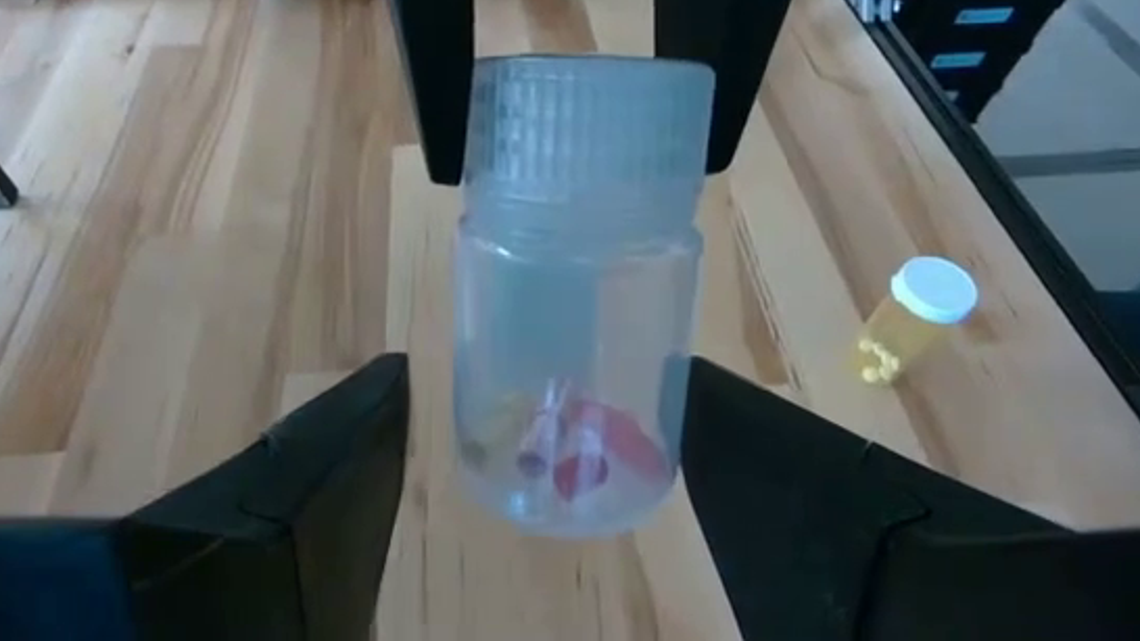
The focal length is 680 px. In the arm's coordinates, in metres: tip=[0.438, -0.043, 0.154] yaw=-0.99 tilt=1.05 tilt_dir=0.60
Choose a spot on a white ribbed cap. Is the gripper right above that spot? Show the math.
White ribbed cap: at (585, 122)
Spot straight below the gripper: (553, 388)
Error right in the picture ≈ 0.002 m
Error up in the picture ≈ 0.013 m
Picture right, in the arm's axes = (cos(yaw), sin(yaw)) = (cos(-0.99), sin(-0.99)) = (0.549, -0.836)
Picture up, in the arm's axes = (-sin(yaw), cos(yaw)) = (0.836, 0.549)
Move = error right × picture right + error up × picture up = 0.002 × (0.549, -0.836) + 0.013 × (0.836, 0.549) = (0.012, 0.005) m
Target = tip + move = (0.438, -0.043) + (0.012, 0.005) = (0.450, -0.038) m
Length of the move = √(0.012² + 0.005²) = 0.013 m
Lined up (within 0.02 m)? 0.013 < 0.02, so yes
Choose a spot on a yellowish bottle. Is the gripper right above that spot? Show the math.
Yellowish bottle: at (930, 303)
Spot straight below the gripper: (553, 388)
Error right in the picture ≈ 0.147 m
Error up in the picture ≈ 0.094 m
Picture right, in the arm's axes = (cos(yaw), sin(yaw)) = (cos(-0.99), sin(-0.99)) = (0.549, -0.836)
Picture up, in the arm's axes = (-sin(yaw), cos(yaw)) = (0.836, 0.549)
Move = error right × picture right + error up × picture up = 0.147 × (0.549, -0.836) + 0.094 × (0.836, 0.549) = (0.159, -0.071) m
Target = tip + move = (0.438, -0.043) + (0.159, -0.071) = (0.597, -0.114) m
Length of the move = √(0.159² + (-0.071)²) = 0.174 m
Lined up (within 0.02 m)? 0.174 ≥ 0.02, so no
